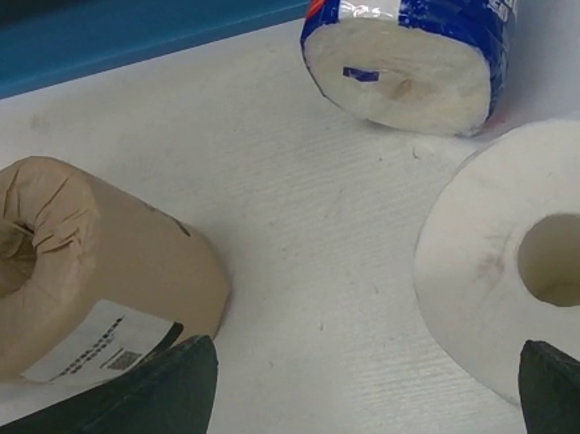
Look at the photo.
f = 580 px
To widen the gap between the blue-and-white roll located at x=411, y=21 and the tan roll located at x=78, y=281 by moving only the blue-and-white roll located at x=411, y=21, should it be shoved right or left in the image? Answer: Right.
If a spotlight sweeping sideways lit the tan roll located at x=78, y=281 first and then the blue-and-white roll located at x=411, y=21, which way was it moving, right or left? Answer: Right.
